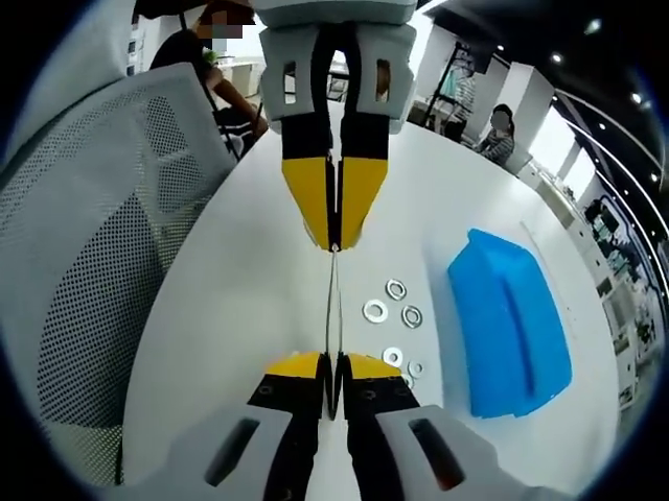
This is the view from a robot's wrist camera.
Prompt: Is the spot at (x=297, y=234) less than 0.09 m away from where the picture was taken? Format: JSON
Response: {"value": false}

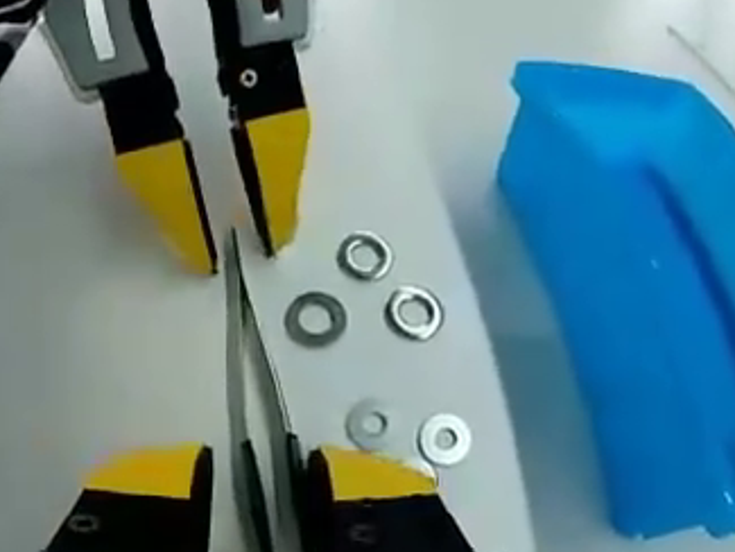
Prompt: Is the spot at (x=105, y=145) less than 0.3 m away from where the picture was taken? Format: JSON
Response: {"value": true}

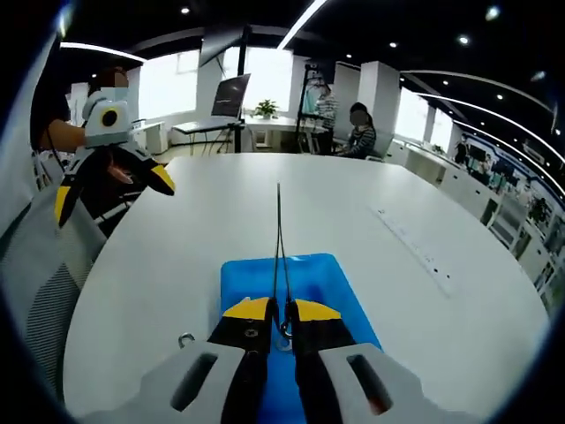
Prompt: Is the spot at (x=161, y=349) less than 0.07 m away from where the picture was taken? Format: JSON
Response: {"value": false}

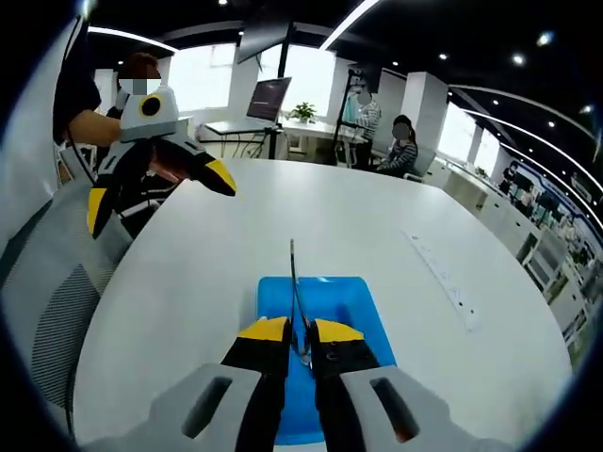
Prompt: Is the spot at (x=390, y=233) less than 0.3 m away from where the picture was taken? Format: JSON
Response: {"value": false}

